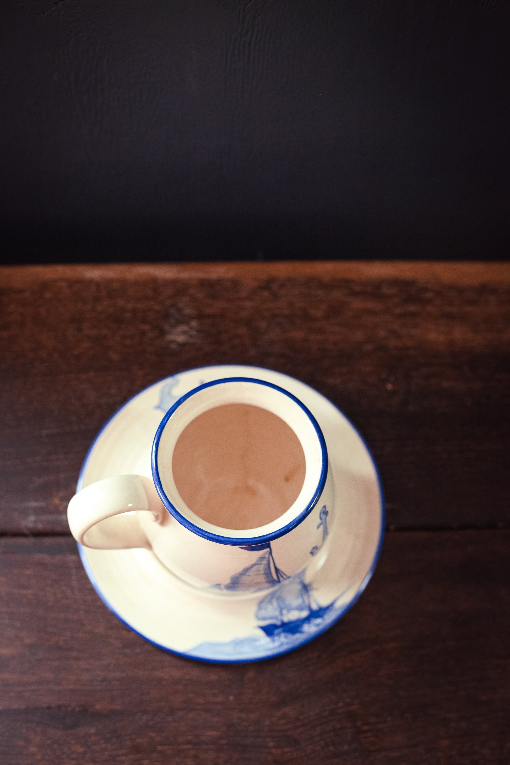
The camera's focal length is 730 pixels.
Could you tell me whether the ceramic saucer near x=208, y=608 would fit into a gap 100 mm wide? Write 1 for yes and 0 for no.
0

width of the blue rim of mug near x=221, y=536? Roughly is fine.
Roughly 74 mm.

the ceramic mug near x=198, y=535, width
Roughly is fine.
Roughly 119 mm.

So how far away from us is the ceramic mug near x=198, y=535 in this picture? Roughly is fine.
Roughly 311 mm.

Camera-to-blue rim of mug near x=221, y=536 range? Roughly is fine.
Roughly 305 mm.

